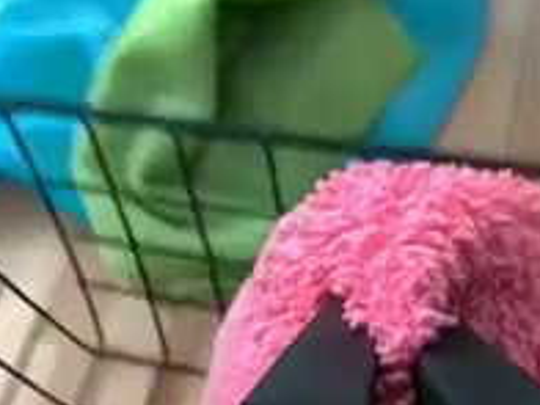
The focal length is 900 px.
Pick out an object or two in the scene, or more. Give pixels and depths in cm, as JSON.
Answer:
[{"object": "pink cloth", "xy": [442, 279], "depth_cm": 9.6}]

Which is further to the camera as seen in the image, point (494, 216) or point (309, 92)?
point (309, 92)

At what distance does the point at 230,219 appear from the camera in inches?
12.89

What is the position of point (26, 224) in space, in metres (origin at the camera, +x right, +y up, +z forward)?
(-0.109, -0.010, 0.404)

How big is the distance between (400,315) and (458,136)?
0.306m

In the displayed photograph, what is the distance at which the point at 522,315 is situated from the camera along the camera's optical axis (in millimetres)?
107

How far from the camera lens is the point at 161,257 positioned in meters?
0.324

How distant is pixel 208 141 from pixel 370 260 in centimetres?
24.3

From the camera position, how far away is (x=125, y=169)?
0.333 metres

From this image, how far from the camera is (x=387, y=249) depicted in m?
0.101

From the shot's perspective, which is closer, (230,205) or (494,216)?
(494,216)

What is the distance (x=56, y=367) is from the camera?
1.197 feet

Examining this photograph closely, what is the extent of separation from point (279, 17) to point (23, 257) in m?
0.152

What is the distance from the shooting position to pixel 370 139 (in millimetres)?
379

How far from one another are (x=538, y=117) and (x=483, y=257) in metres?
0.301

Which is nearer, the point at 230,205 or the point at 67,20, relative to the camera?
the point at 230,205

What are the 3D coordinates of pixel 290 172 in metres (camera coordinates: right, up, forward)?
(0.009, 0.012, 0.355)

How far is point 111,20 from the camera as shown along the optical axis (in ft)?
1.387
